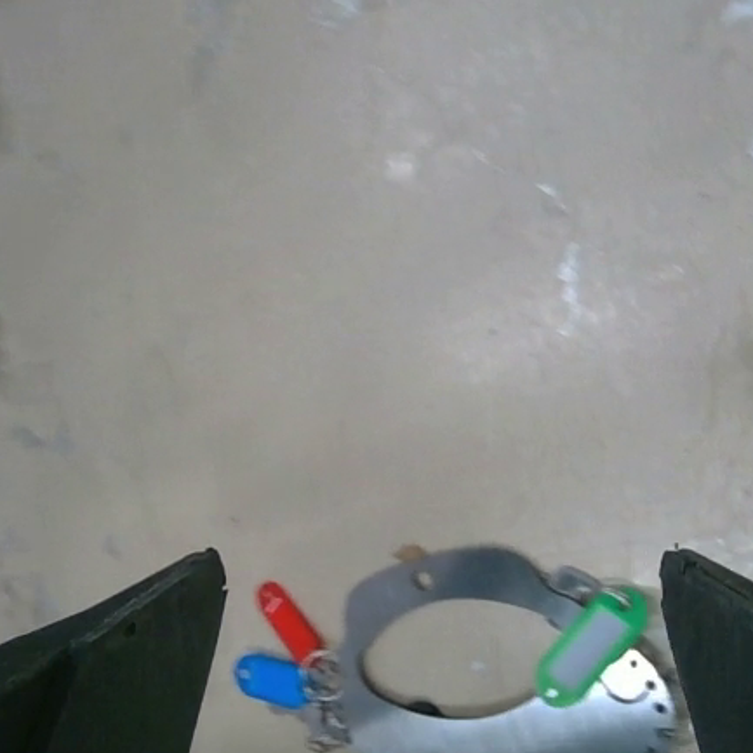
1. To approach the red tag at 298,633 from its side facing away from the gripper, should you come in from the right or left, in the camera's view?
[A] right [B] left
B
2. Which side of the red tag at 298,633, left or right in the camera view, faces away from the green-tagged key at 609,625?
[A] right [B] left
B
3. Would turning the camera to the right make the green-tagged key at 609,625 drift toward the edge of the frame?
[A] no [B] yes
A
